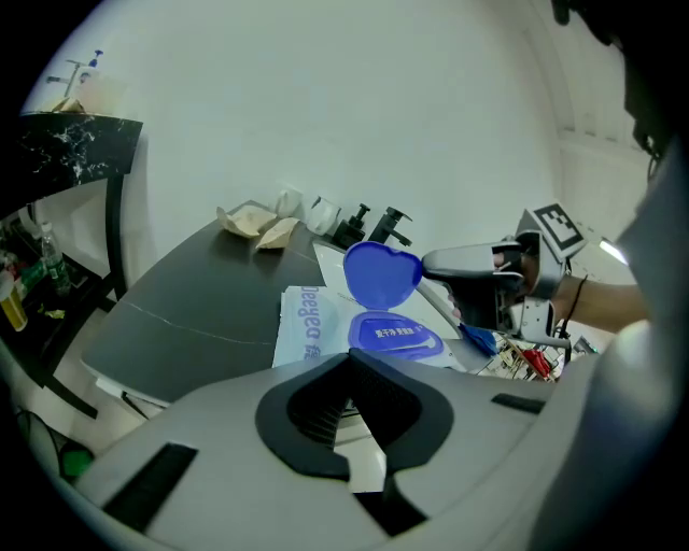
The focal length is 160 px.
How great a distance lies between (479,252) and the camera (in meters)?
0.136

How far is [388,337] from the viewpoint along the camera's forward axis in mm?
134

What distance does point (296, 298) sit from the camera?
0.134 metres

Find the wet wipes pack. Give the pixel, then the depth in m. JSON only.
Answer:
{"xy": [320, 321], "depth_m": 0.119}

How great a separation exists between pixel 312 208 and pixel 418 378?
0.432 metres

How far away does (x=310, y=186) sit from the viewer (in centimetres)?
41.2

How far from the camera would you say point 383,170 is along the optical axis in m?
0.445

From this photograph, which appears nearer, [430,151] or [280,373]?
[280,373]

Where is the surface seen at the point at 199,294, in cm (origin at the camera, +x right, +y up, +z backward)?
(-11.4, -1.5, -10.1)

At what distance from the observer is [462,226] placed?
2.232 feet

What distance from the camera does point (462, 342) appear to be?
1.129 feet

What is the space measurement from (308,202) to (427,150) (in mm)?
446

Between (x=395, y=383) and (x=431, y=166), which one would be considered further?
(x=431, y=166)

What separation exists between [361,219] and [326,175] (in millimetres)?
159

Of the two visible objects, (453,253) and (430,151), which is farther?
(430,151)

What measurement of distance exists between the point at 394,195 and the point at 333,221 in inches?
9.60

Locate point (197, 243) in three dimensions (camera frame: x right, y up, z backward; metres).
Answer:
(-0.163, 0.034, -0.140)

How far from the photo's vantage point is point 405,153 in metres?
0.430
